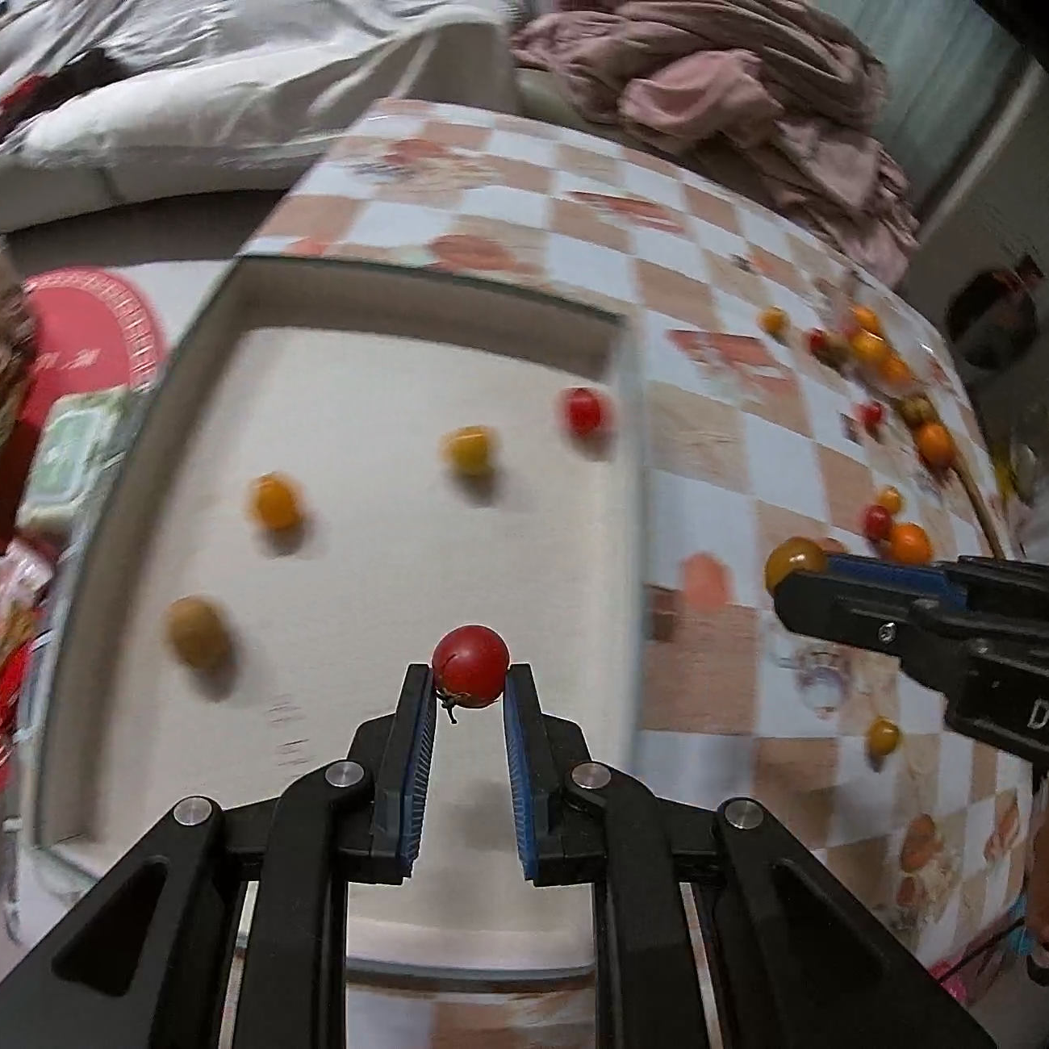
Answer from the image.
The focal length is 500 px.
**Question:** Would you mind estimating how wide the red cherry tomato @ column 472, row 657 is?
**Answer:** Roughly 1.8 centimeters.

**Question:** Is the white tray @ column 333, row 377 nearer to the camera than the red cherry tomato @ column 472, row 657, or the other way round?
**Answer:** The red cherry tomato.

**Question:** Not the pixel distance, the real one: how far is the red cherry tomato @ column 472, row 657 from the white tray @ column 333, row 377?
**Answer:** Roughly 17.0 centimeters.

